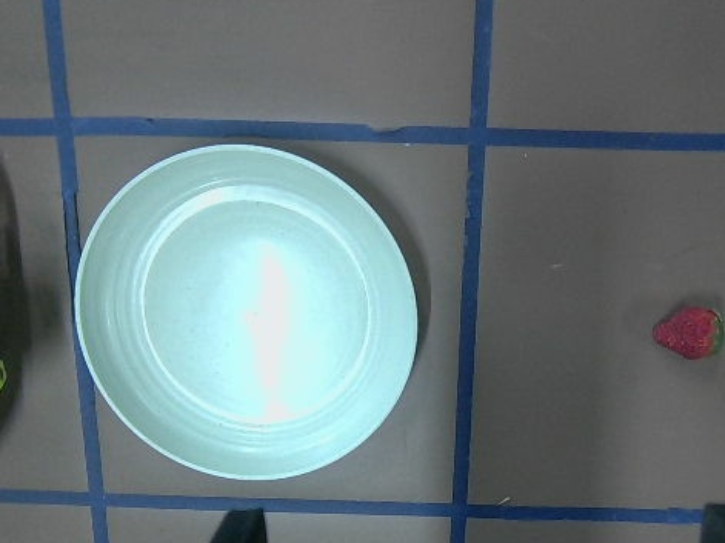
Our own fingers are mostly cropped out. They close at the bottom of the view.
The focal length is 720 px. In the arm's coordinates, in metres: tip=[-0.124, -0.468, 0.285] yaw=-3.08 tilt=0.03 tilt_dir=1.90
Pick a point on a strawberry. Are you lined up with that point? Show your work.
Strawberry: pixel (690, 333)
Spot straight below the gripper: (456, 300)
Error right in the image ≈ 0.133 m
Error up in the image ≈ -0.017 m
Image right, in the arm's axes = (cos(yaw), sin(yaw)) = (cos(-3.08), sin(-3.08)) = (-0.998, -0.062)
Image up, in the arm's axes = (-sin(yaw), cos(yaw)) = (0.062, -0.998)
Move = error right × image right + error up × image up = 0.133 × (-0.998, -0.062) + (-0.017) × (0.062, -0.998) = (-0.134, 0.009) m
Goal = tip + move = (-0.124, -0.468) + (-0.134, 0.009) = (-0.258, -0.459) m
Length of the move = √((-0.134)² + 0.009²) = 0.134 m
Lined up (within 0.02 m)? 0.134 ≥ 0.02, so no
